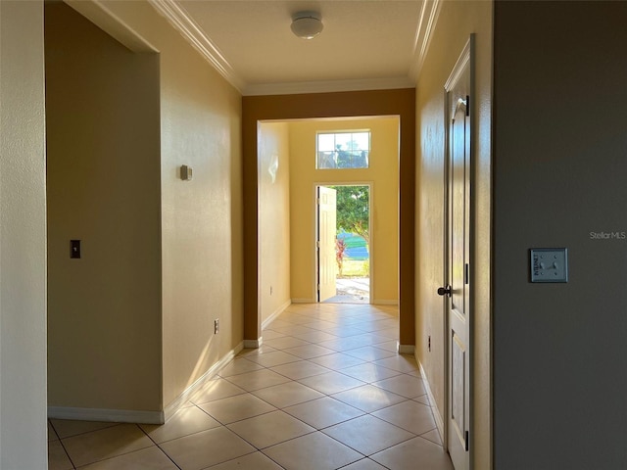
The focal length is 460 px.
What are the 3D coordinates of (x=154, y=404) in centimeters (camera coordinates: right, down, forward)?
(-101, 108, 292)

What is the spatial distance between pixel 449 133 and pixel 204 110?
2.01 meters

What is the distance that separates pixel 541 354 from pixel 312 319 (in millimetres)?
4713

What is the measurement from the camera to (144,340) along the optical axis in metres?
2.90

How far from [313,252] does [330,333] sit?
215 centimetres

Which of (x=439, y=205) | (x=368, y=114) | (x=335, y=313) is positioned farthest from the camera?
(x=335, y=313)

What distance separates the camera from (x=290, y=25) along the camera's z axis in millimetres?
3188

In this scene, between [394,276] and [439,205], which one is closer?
[439,205]

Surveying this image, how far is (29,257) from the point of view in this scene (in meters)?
1.70

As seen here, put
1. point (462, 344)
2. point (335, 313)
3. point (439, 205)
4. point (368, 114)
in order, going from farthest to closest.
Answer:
point (335, 313) > point (368, 114) > point (439, 205) > point (462, 344)

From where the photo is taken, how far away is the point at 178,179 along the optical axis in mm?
3127

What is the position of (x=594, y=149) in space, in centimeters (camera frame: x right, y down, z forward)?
(90, -28, 148)

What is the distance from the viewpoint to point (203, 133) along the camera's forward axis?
3.61 metres

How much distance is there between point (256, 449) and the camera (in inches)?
102

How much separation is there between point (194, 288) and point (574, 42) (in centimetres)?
278

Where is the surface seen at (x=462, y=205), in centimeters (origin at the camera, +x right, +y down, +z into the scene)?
(67, -13, 208)

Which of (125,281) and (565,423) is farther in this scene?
(125,281)

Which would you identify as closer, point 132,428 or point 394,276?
point 132,428

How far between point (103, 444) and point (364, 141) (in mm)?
5675

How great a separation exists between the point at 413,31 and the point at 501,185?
2.21 metres

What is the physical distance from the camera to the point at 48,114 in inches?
114

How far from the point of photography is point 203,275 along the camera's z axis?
11.8ft

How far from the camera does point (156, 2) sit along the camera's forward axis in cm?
276
